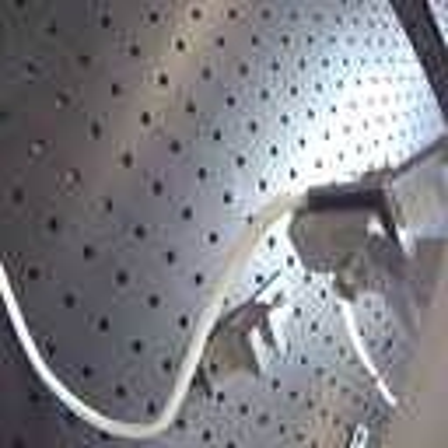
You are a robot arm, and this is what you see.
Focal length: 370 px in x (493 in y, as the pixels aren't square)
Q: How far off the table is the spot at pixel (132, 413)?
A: ~0.0 centimetres
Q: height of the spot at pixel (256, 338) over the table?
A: ~2.8 centimetres
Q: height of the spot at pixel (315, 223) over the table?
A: ~13.4 centimetres
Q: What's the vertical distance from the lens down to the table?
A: ~21.7 centimetres
